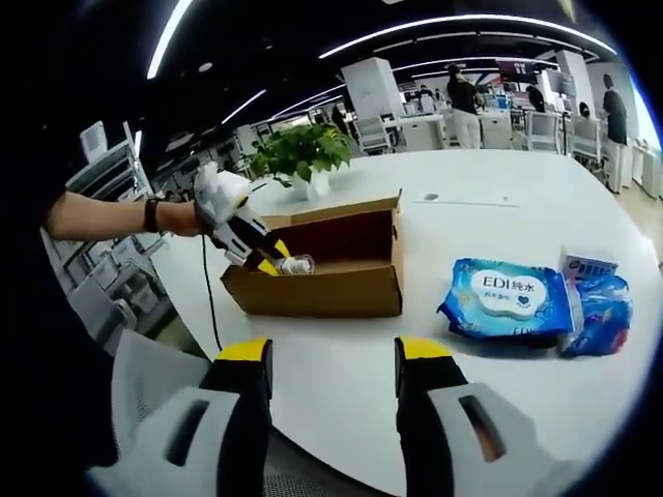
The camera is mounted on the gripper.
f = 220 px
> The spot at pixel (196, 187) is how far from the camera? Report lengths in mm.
Close to 240 mm.
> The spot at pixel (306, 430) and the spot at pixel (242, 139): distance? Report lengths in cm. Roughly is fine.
Just about 626 cm.
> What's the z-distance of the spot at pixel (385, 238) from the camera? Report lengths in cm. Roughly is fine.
Approximately 39 cm.
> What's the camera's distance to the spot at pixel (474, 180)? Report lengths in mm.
About 556 mm.
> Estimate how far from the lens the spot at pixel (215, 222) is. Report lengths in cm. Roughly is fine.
It's about 27 cm away.
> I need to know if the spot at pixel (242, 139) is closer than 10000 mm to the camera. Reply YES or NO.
YES.
